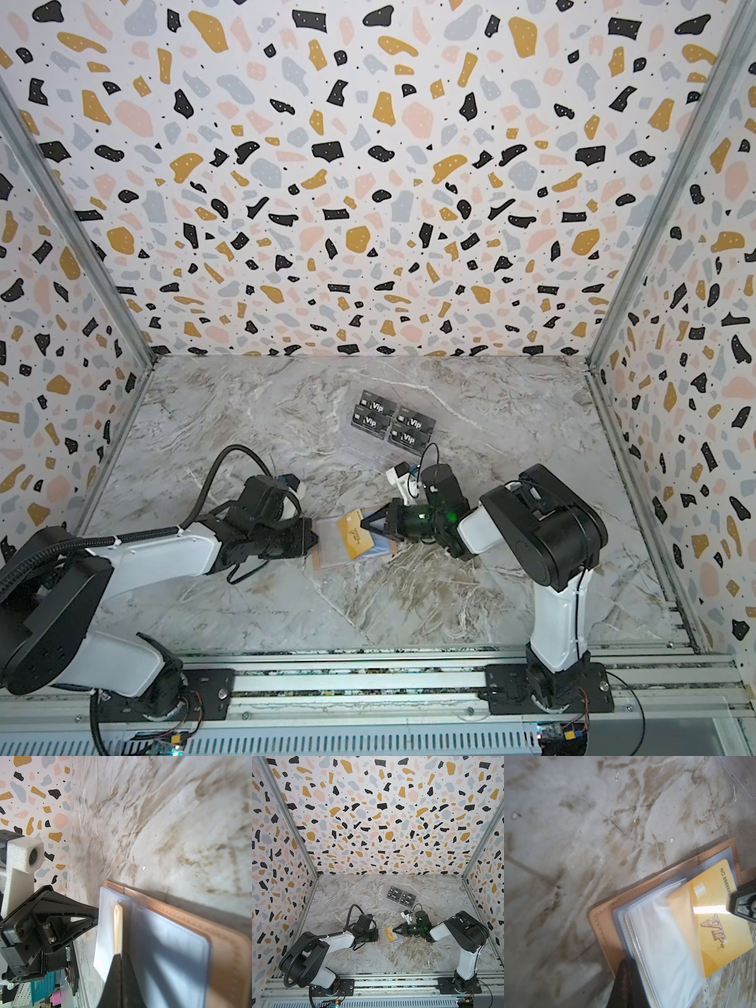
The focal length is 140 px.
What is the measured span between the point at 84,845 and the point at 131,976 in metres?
0.274

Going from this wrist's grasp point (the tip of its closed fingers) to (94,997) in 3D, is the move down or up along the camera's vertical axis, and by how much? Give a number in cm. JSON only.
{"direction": "down", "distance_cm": 12.8}

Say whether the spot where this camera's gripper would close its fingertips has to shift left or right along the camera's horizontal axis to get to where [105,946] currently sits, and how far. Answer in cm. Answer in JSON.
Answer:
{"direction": "left", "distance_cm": 2.0}

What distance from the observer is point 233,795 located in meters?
0.062

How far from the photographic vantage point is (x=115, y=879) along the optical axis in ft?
0.539

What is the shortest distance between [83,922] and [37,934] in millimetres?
54

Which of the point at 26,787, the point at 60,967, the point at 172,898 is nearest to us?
the point at 172,898

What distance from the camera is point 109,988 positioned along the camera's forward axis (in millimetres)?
66

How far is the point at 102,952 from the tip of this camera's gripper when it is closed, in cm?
7.9

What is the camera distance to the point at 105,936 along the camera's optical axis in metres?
0.161

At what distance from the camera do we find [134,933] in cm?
11.6

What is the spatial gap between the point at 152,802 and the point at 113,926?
111 mm

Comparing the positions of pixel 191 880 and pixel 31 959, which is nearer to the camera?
pixel 191 880

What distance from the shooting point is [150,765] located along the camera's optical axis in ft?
0.360

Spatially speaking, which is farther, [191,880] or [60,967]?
[60,967]

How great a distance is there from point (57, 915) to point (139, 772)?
16.3cm

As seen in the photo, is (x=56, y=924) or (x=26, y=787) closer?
(x=56, y=924)

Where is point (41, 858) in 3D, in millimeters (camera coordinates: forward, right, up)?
(160, -98, 25)

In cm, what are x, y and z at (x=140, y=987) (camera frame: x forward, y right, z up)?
(10.6, 1.1, -7.3)

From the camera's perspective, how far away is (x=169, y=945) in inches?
3.26

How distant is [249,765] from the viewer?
0.187ft

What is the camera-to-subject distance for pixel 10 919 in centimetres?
14.5

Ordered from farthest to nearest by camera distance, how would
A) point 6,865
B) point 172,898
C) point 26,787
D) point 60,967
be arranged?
1. point 26,787
2. point 60,967
3. point 6,865
4. point 172,898

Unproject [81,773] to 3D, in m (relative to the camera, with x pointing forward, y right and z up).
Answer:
(0.349, -0.113, 0.253)

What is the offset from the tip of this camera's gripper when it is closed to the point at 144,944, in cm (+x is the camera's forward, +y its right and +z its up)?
(0.9, 1.6, 0.7)

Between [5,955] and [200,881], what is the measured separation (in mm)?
189

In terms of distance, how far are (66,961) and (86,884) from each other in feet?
0.858
